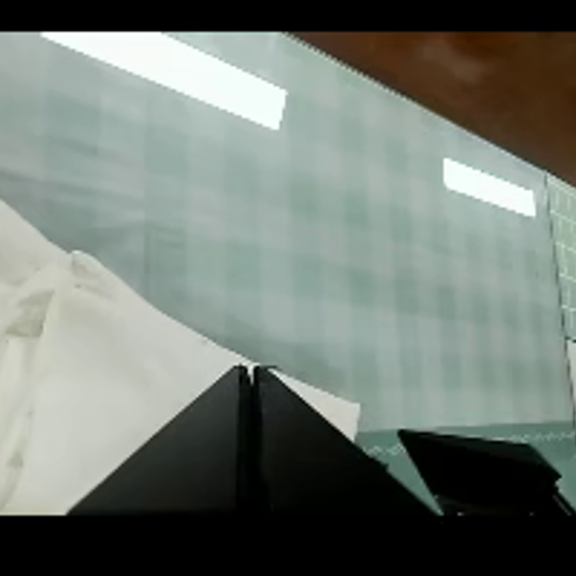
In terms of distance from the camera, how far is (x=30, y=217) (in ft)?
1.417

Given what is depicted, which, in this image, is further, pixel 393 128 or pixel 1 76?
pixel 393 128

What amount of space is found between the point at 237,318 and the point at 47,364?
170 mm

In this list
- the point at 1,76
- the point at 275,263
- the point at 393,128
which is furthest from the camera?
the point at 393,128

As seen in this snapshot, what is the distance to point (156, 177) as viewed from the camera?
1.686 feet

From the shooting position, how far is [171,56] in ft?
1.790

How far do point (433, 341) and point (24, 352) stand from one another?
0.468 meters

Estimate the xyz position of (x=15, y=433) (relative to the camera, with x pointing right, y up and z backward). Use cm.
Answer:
(-16.0, -8.5, -40.0)

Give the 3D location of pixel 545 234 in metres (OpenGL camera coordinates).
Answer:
(0.380, 0.079, -1.038)

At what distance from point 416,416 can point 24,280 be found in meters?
0.433

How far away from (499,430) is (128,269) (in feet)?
1.765

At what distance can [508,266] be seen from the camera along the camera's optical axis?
3.045 ft

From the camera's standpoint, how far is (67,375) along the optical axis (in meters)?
0.428

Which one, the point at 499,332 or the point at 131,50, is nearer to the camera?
the point at 131,50

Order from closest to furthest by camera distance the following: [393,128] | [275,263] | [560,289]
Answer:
[275,263] → [393,128] → [560,289]

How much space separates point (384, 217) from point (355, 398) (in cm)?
20.1

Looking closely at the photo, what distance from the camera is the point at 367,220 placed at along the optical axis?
0.705m

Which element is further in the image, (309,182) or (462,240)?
(462,240)

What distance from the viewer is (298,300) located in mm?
607

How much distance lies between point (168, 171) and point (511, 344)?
1.807ft

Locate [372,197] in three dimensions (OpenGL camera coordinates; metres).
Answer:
(0.088, 0.094, -0.720)

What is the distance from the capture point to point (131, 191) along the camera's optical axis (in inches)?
19.46

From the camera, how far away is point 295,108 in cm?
65.1
